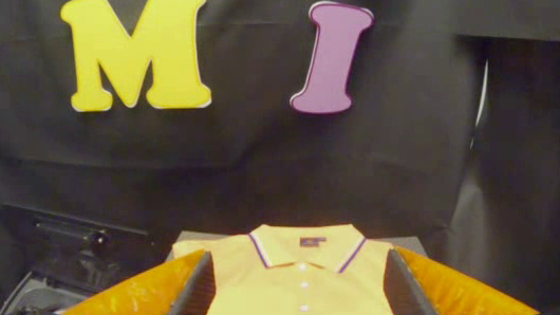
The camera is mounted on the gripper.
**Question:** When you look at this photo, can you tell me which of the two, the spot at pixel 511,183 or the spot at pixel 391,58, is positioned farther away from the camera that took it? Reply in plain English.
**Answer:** It's the spot at pixel 391,58.

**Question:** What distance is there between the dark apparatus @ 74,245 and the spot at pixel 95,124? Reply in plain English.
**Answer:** The distance is about 0.378 metres.

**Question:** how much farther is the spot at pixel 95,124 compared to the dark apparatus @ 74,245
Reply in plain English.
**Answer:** Around 0.238 metres deeper.

